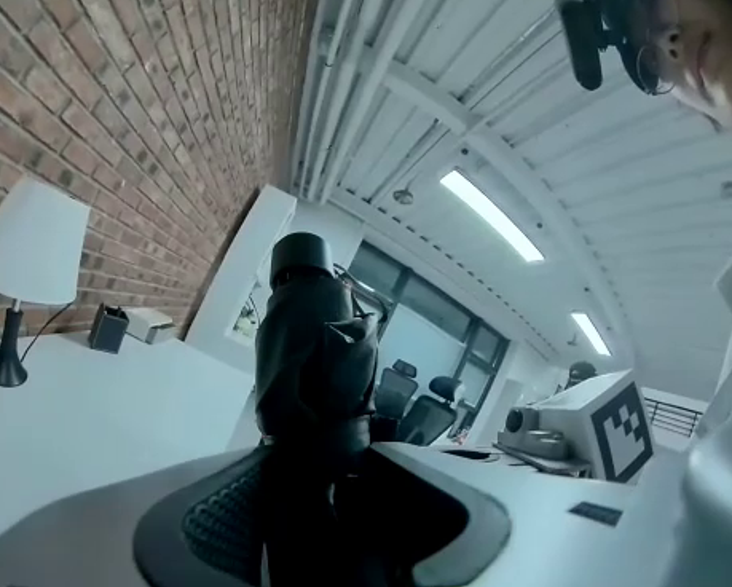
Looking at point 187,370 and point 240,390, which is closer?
point 187,370

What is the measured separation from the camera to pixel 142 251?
673 millimetres

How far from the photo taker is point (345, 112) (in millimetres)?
1630

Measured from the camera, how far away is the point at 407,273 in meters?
3.73

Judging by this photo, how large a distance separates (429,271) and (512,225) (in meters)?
1.74

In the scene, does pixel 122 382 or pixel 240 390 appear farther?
pixel 240 390

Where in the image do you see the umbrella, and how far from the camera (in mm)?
(314, 375), 90 mm

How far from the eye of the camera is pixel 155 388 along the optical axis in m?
0.46

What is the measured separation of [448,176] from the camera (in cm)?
173.1

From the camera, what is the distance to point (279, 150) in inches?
66.38

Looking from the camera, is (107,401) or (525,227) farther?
(525,227)

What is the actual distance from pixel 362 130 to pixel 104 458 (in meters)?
2.58

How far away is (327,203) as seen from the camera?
301.8cm

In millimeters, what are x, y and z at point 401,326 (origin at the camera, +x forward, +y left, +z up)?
(3598, -525, -475)

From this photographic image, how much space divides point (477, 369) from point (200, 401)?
441.9 cm

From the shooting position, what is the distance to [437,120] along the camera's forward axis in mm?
1741

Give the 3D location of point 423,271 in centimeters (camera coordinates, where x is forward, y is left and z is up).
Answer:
(365.4, -84.8, 32.4)

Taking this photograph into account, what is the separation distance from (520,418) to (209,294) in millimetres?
1731
